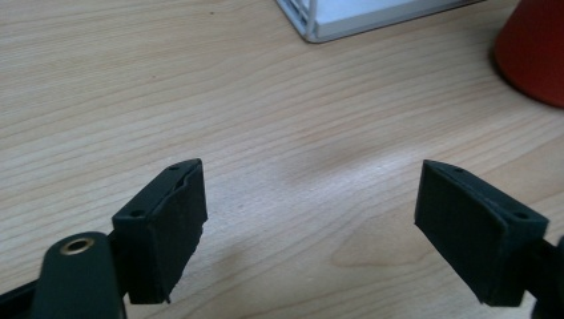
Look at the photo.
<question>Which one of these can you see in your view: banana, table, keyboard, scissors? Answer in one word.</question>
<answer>Table</answer>
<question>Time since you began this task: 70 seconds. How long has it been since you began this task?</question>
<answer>70 seconds</answer>
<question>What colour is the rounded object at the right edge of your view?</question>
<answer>Red</answer>
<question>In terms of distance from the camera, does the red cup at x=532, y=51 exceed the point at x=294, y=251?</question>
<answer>Yes</answer>
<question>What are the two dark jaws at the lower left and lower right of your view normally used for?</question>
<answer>Gripping objects</answer>
